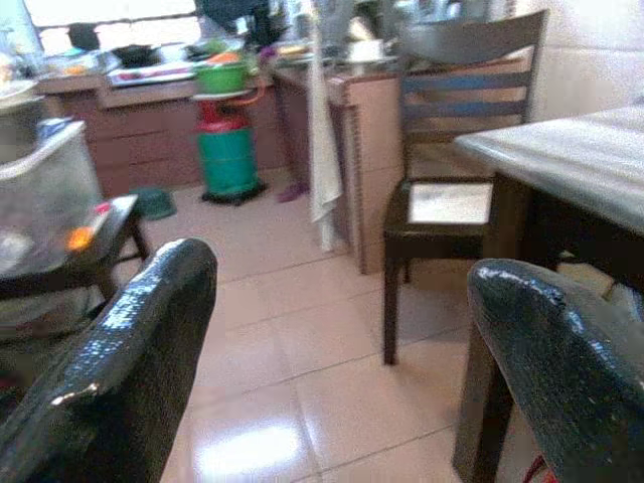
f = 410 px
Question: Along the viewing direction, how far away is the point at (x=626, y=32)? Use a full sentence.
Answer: The estimated depth of the point at (x=626, y=32) from the camera is 987mm.

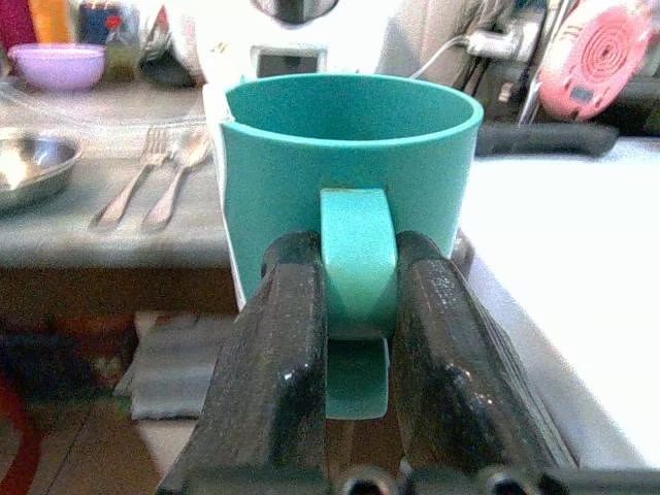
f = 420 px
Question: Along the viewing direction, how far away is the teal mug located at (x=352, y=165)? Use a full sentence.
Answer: The estimated depth of the teal mug located at (x=352, y=165) from the camera is 90mm.

